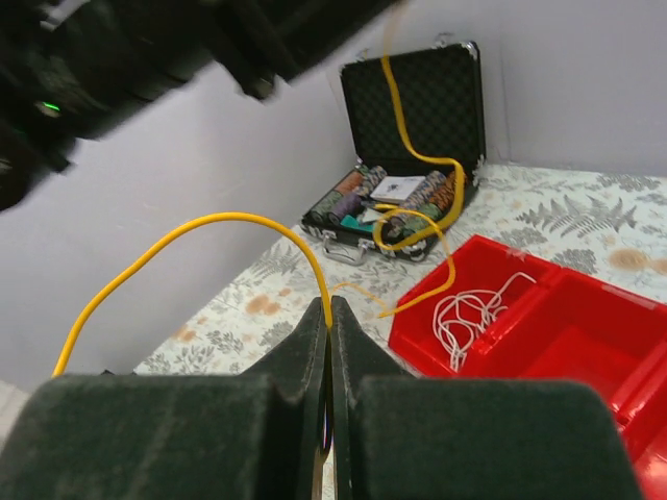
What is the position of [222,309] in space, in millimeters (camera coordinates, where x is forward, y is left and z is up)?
(770, 210, -104)

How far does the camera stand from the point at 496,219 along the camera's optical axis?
0.659 m

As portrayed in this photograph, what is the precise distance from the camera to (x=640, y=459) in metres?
0.348

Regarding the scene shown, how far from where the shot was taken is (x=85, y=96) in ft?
0.680

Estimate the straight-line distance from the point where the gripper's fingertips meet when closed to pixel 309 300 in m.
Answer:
0.544

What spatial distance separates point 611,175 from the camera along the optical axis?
63.2cm

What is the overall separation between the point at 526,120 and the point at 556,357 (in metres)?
0.430

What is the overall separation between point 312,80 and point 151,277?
0.544 metres

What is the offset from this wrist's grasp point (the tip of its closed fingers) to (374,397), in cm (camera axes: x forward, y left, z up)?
(-11.6, -0.5, 0.7)

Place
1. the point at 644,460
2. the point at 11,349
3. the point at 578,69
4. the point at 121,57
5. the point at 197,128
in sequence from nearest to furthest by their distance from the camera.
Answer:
the point at 121,57, the point at 644,460, the point at 578,69, the point at 11,349, the point at 197,128

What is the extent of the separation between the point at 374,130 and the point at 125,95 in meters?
0.700

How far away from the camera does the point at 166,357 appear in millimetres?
724

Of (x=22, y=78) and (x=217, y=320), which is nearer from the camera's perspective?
(x=22, y=78)

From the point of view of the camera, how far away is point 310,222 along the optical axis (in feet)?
2.660

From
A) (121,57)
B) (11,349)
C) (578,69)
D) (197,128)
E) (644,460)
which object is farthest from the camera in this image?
(197,128)

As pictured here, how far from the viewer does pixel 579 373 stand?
42.2 cm

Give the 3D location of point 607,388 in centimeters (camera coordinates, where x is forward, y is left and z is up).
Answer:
(40.0, -27.0, -13.2)

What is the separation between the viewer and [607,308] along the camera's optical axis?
15.90 inches

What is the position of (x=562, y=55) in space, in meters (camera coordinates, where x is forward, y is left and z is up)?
(0.590, -0.333, 0.290)

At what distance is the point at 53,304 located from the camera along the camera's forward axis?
2.216 feet

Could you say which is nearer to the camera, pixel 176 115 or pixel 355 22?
pixel 355 22

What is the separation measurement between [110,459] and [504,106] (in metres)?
0.792

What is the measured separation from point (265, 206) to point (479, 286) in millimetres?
523

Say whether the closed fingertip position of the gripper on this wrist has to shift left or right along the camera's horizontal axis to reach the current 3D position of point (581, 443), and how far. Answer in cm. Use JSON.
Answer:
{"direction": "right", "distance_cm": 2.0}

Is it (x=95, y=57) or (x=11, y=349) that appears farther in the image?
(x=11, y=349)

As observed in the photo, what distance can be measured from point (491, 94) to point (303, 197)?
45.8 centimetres

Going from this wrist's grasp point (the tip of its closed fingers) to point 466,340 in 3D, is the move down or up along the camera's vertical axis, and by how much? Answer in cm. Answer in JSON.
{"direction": "down", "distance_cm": 8.5}
